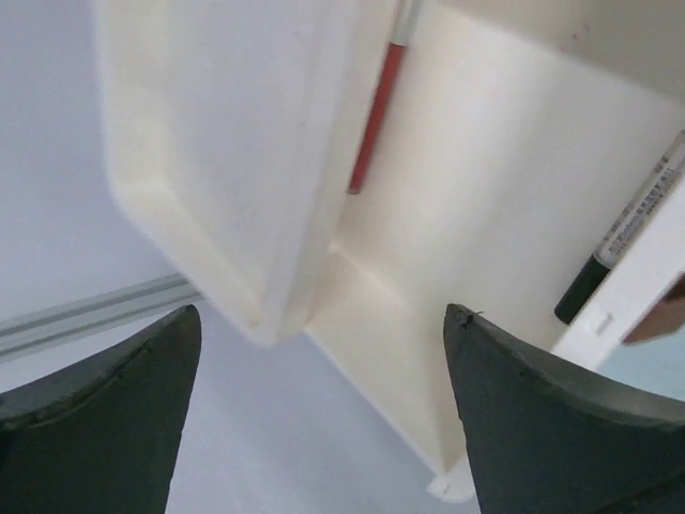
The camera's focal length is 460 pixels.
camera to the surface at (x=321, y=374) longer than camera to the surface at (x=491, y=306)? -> yes
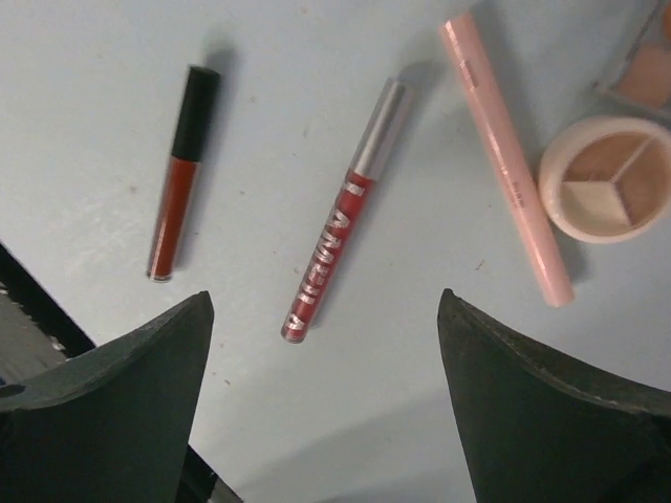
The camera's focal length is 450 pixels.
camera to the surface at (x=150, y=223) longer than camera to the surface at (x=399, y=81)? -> yes
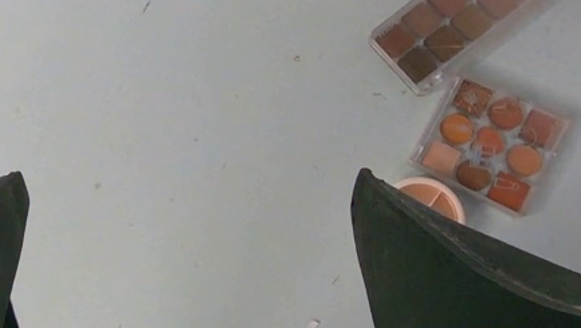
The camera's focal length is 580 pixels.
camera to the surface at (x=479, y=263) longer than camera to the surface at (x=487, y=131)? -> no
